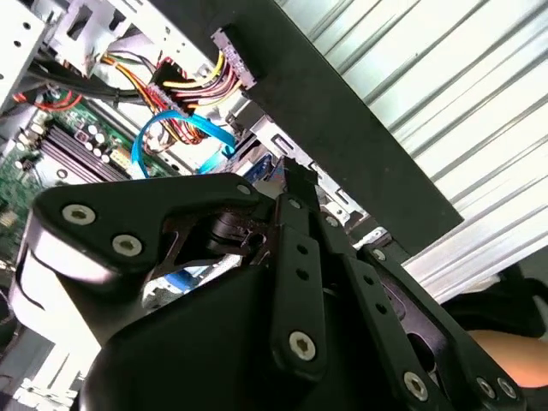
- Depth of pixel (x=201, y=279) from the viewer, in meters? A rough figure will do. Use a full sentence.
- The camera sees pixel (x=201, y=279) at a depth of 0.24 meters.
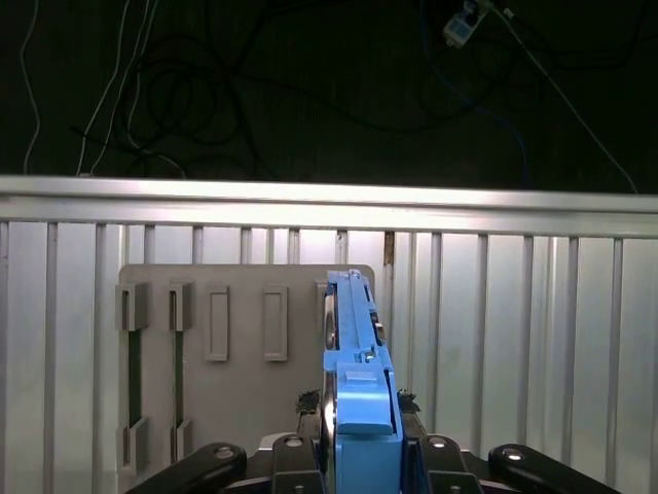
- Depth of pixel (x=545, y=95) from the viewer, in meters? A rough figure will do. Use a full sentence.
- The camera sees pixel (x=545, y=95) at a depth of 1.17 meters.
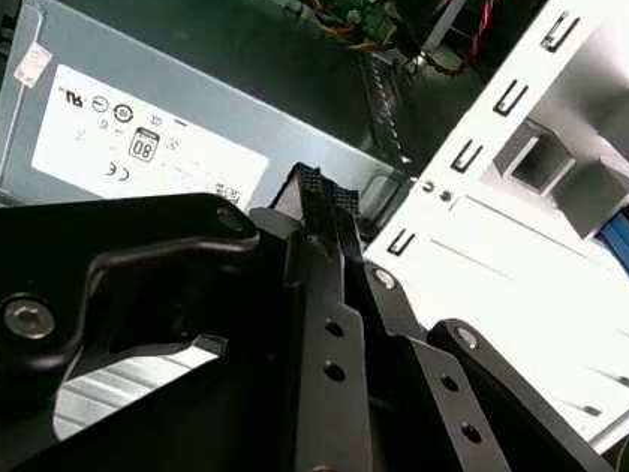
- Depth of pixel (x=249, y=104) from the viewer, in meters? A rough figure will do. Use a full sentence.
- The camera sees pixel (x=249, y=104) at a depth of 0.20 meters.
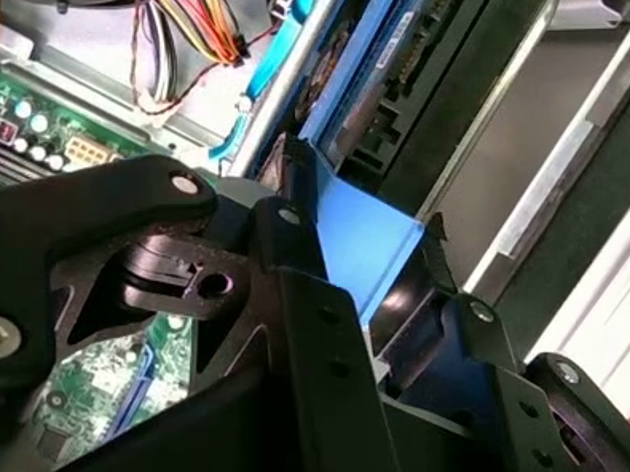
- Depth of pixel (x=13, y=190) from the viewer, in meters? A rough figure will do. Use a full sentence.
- The camera sees pixel (x=13, y=190) at a depth of 0.09 meters.
